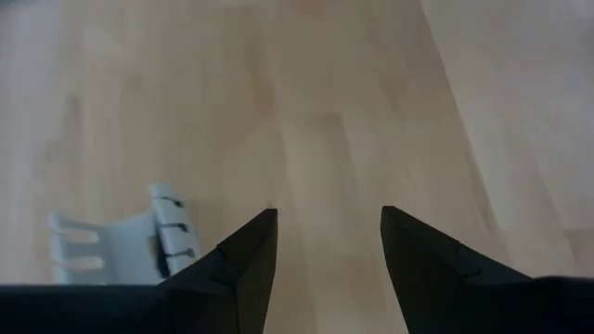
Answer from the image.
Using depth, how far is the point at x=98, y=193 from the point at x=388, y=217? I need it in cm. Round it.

18 centimeters or so.

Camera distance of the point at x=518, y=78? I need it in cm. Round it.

23 centimeters.

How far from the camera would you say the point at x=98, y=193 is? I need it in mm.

It's 185 millimeters away.

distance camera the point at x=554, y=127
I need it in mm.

Estimated at 215 millimeters.

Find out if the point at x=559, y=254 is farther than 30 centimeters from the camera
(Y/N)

N

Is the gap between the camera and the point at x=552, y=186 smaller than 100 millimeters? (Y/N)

N

